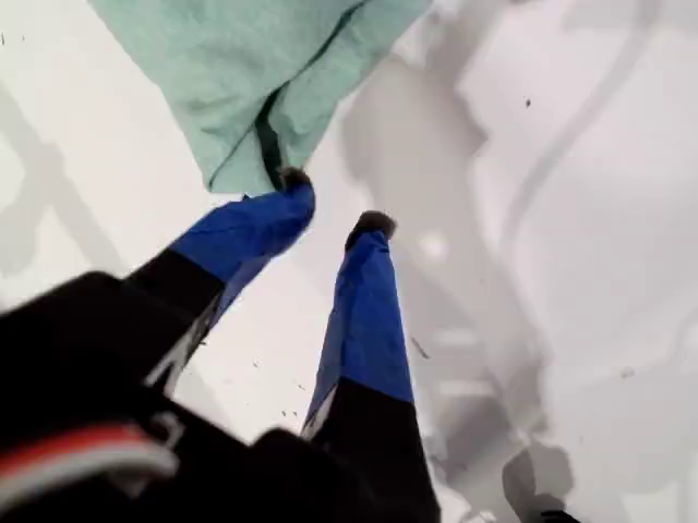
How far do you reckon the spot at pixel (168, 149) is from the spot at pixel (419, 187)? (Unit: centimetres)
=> around 16.9 centimetres
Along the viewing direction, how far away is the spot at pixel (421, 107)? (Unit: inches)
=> around 9.2 inches
